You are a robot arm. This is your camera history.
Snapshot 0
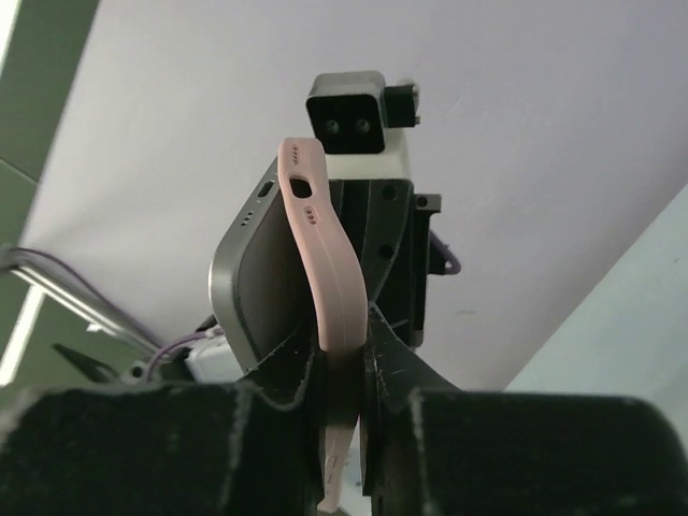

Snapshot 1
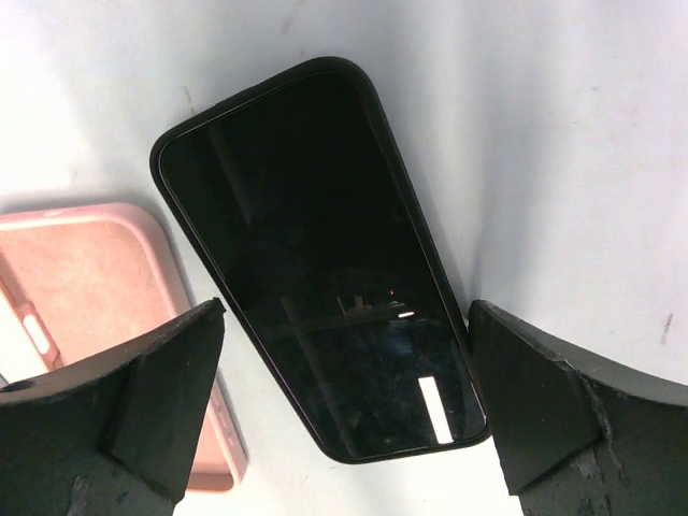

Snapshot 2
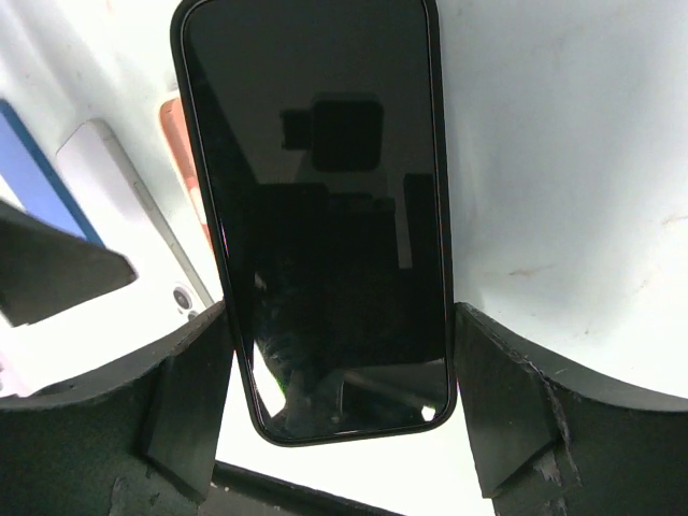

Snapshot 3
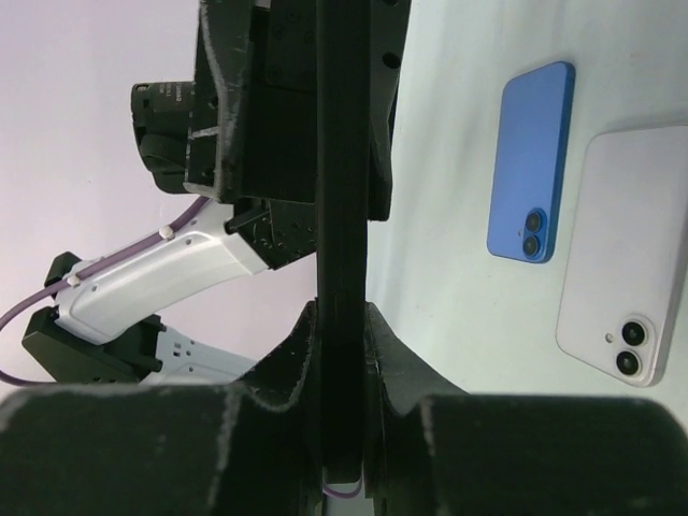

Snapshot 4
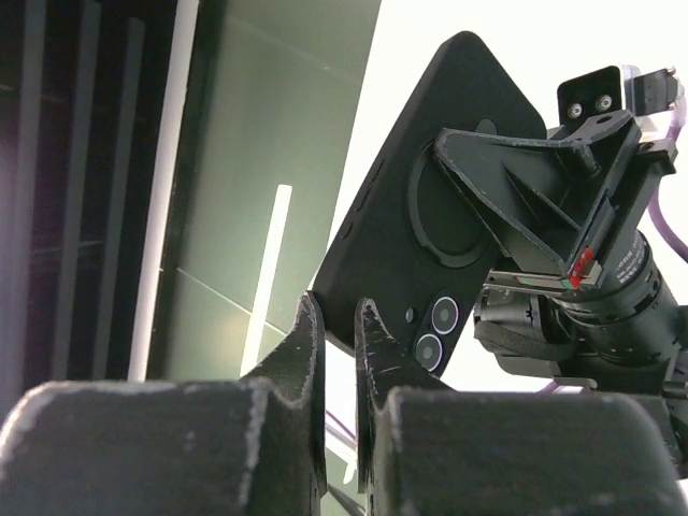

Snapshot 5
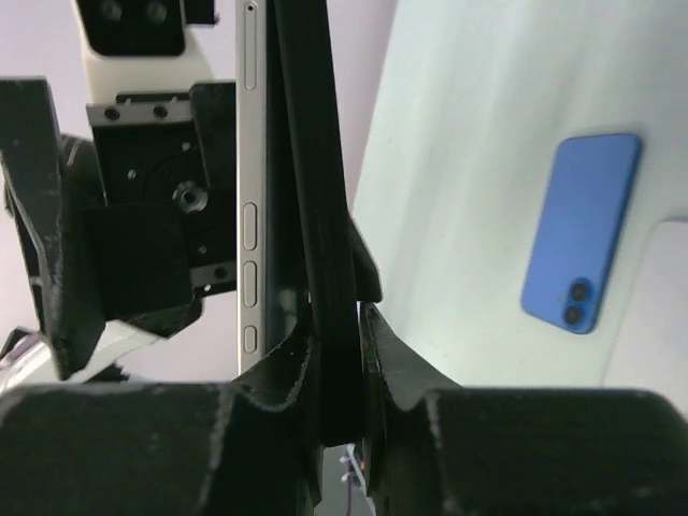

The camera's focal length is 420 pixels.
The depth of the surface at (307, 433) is 8.0 centimetres.
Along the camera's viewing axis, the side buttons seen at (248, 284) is 10.7 centimetres out.
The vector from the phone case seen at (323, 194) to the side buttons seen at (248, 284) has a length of 3.0 centimetres.
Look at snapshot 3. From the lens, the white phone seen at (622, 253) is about 25.1 centimetres away.
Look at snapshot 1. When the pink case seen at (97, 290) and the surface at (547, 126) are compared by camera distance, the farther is the pink case seen at (97, 290).
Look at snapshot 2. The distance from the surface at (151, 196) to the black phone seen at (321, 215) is 16.0 centimetres.
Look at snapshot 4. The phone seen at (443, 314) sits 17.9 centimetres from the camera.
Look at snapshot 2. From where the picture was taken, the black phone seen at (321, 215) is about 13.0 centimetres away.
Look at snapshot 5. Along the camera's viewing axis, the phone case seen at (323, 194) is 10.0 centimetres out.
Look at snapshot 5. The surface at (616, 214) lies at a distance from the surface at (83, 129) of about 73.4 centimetres.
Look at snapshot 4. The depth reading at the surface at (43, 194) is 268.1 centimetres.
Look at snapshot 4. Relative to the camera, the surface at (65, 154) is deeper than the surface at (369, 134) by 186.9 centimetres.
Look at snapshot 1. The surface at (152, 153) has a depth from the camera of 13.4 centimetres.
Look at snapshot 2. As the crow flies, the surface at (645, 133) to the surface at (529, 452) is 8.9 centimetres.
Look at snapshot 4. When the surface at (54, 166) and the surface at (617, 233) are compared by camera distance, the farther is the surface at (54, 166).
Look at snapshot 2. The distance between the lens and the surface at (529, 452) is 8.0 centimetres.
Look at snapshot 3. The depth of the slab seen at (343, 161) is 9.4 centimetres.
